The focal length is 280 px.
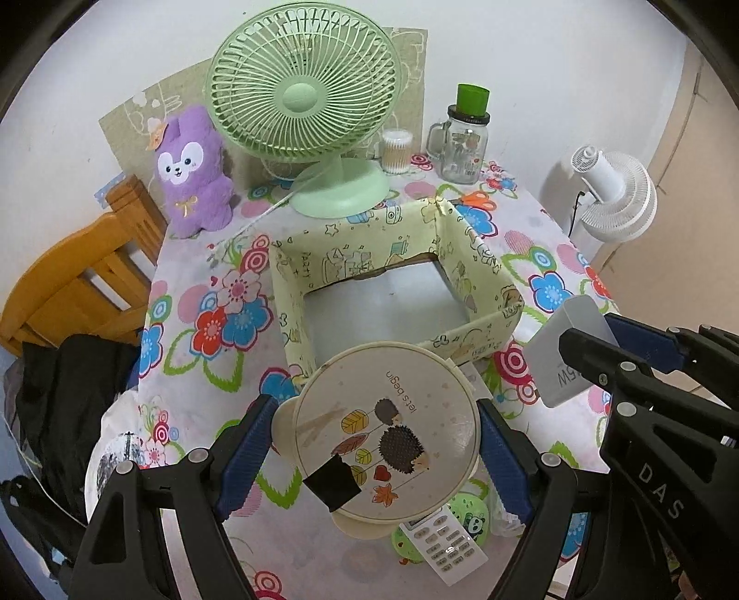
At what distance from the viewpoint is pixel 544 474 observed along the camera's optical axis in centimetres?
6.2

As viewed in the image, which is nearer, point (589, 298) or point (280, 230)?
point (589, 298)

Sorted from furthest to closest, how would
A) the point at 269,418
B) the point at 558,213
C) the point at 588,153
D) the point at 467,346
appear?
1. the point at 558,213
2. the point at 588,153
3. the point at 467,346
4. the point at 269,418

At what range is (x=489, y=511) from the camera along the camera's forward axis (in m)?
0.22

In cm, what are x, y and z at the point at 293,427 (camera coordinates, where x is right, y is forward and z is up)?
(-3.1, 10.2, -4.1)

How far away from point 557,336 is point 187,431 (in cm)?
36.2

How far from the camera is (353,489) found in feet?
0.31

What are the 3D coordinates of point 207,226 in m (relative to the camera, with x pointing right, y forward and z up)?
(-0.285, 0.410, 0.166)

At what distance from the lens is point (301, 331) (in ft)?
0.78

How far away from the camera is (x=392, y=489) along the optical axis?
0.09 m

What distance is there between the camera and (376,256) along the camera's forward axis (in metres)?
0.32

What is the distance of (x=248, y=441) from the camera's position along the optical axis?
8.3cm

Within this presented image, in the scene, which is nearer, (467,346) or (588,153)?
(467,346)

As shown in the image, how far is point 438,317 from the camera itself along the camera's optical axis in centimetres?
31.7

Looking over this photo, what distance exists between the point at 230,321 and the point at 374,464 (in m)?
0.30

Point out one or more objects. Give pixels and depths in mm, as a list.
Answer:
- small remote (448,544): 182 mm
- round cream lid (385,431): 100 mm

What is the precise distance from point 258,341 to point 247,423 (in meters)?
0.24

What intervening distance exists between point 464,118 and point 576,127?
0.52m
